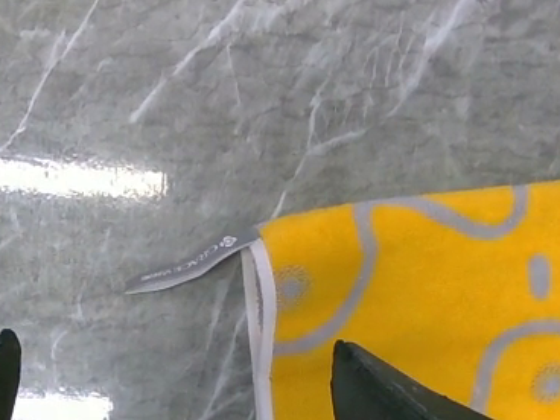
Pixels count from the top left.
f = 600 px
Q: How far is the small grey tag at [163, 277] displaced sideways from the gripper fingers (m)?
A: 0.011 m to the left.
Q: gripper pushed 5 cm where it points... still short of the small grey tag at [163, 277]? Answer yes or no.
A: Yes.
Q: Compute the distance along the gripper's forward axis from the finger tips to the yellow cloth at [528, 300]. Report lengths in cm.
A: 9.2 cm.
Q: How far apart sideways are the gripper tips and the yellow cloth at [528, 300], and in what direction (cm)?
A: 16.2 cm to the right.
